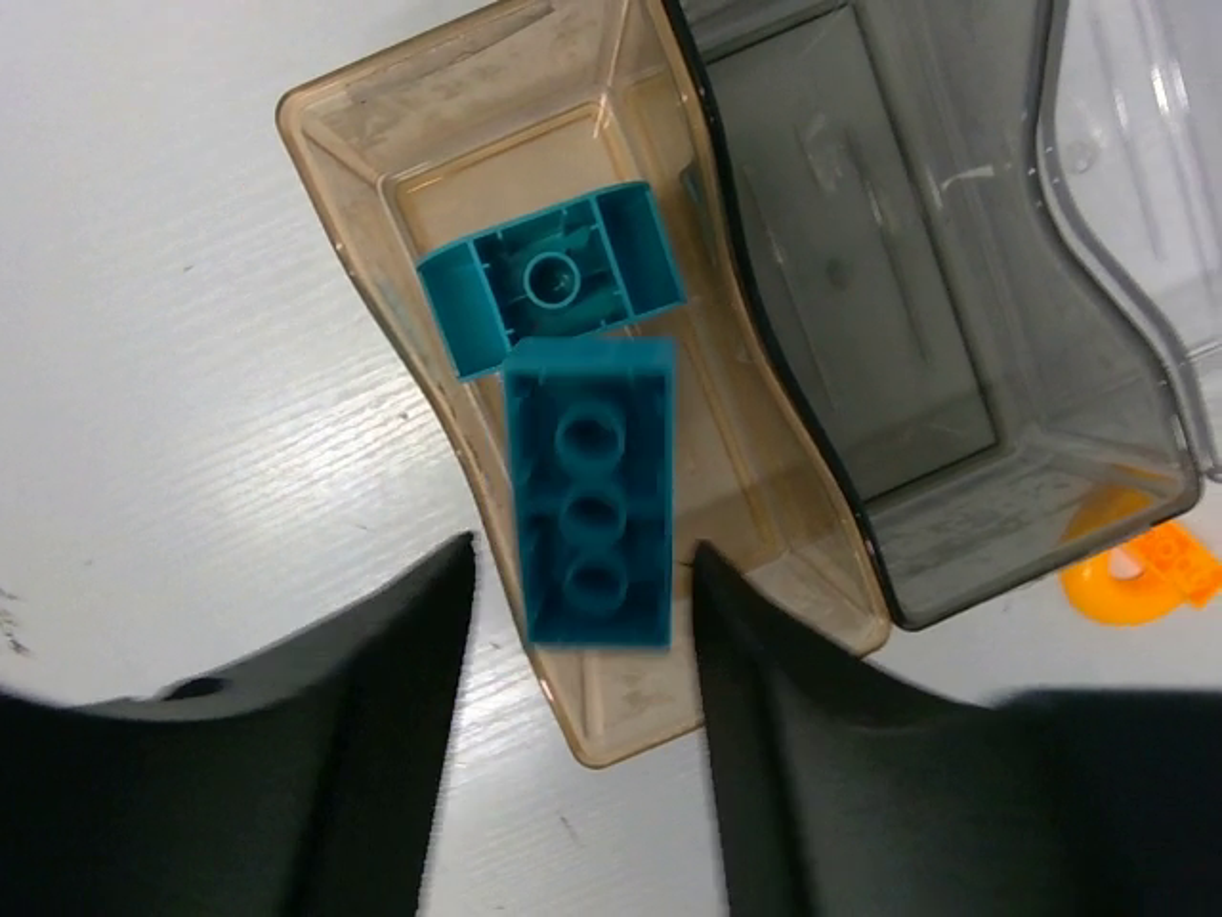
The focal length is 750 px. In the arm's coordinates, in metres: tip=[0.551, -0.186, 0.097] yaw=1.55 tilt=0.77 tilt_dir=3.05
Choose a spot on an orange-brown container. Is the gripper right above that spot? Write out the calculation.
Orange-brown container: at (346, 132)
Going straight down, the gripper lands at: (578, 551)
Error right in the image ≈ -0.051 m
Error up in the image ≈ 0.088 m
Image right, in the arm's axes = (cos(yaw), sin(yaw)) = (cos(1.55), sin(1.55)) = (0.021, 1.000)
Image up, in the arm's axes = (-sin(yaw), cos(yaw)) = (-1.000, 0.021)
Move = error right * image right + error up * image up = -0.051 * (0.021, 1.000) + 0.088 * (-1.000, 0.021) = (-0.089, -0.049) m
New position = tip + move = (0.551, -0.186) + (-0.089, -0.049) = (0.462, -0.235) m
Distance to move = sqrt((-0.089)^2 + (-0.049)^2) = 0.102 m
Lined up (within 0.02 m)? 0.102 >= 0.02, so no
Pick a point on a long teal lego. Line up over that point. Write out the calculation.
Long teal lego: at (596, 488)
Going straight down, the gripper lands at: (578, 551)
Error right in the image ≈ 0.003 m
Error up in the image ≈ 0.015 m
Image right, in the arm's axes = (cos(yaw), sin(yaw)) = (cos(1.55), sin(1.55)) = (0.021, 1.000)
Image up, in the arm's axes = (-sin(yaw), cos(yaw)) = (-1.000, 0.021)
Move = error right * image right + error up * image up = 0.003 * (0.021, 1.000) + 0.015 * (-1.000, 0.021) = (-0.015, 0.003) m
New position = tip + move = (0.551, -0.186) + (-0.015, 0.003) = (0.536, -0.183) m
Distance to move = sqrt((-0.015)^2 + 0.003^2) = 0.015 m
Already lined up (within 0.02 m)? 0.015 < 0.02, so yes
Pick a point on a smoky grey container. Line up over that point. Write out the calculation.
Smoky grey container: at (896, 285)
Going straight down, the gripper lands at: (578, 551)
Error right in the image ≈ 0.097 m
Error up in the image ≈ 0.063 m
Image right, in the arm's axes = (cos(yaw), sin(yaw)) = (cos(1.55), sin(1.55)) = (0.021, 1.000)
Image up, in the arm's axes = (-sin(yaw), cos(yaw)) = (-1.000, 0.021)
Move = error right * image right + error up * image up = 0.097 * (0.021, 1.000) + 0.063 * (-1.000, 0.021) = (-0.061, 0.098) m
New position = tip + move = (0.551, -0.186) + (-0.061, 0.098) = (0.490, -0.088) m
Distance to move = sqrt((-0.061)^2 + 0.098^2) = 0.115 m
Already lined up (within 0.02 m)? 0.115 >= 0.02, so no
